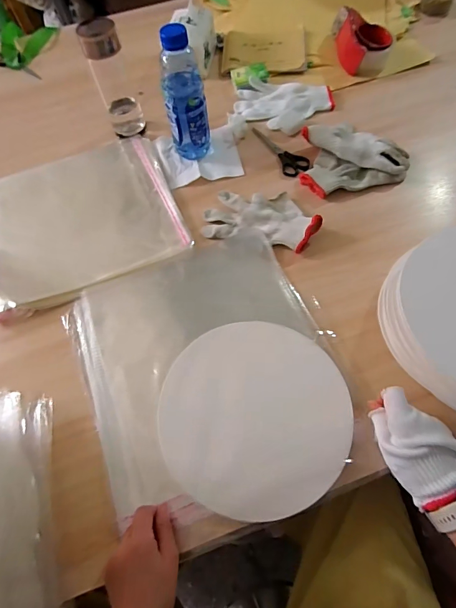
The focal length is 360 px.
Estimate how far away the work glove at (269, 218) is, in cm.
58.6
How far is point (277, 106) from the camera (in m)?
0.715
